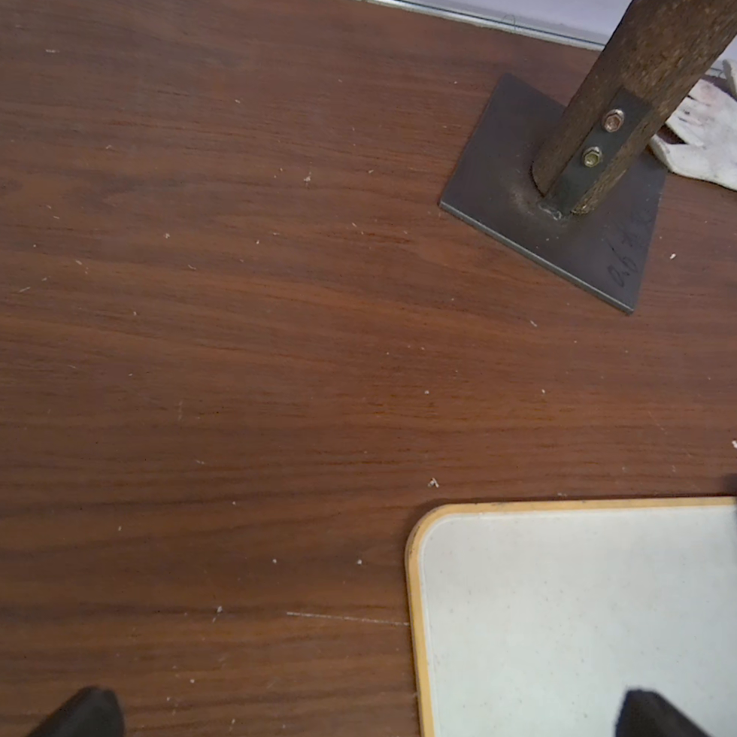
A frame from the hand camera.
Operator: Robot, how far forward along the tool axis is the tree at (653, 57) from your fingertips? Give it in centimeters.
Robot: 23
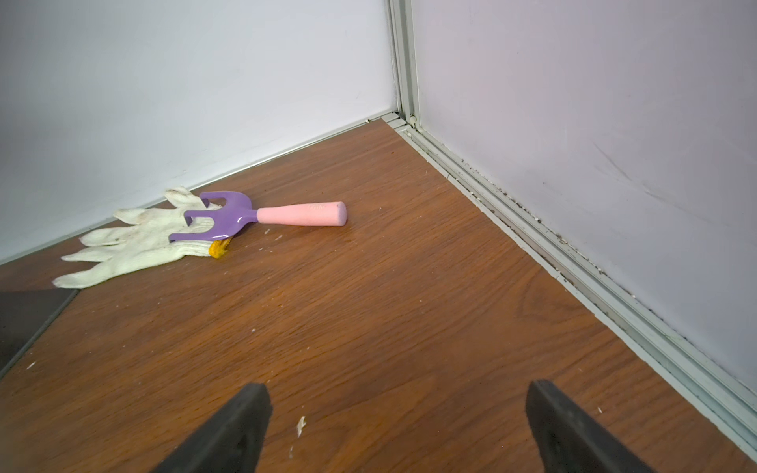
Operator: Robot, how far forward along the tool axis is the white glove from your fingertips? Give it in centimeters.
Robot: 24
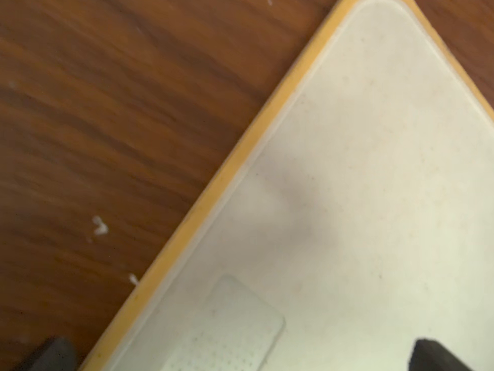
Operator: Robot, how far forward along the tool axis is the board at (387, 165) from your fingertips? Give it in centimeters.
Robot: 6
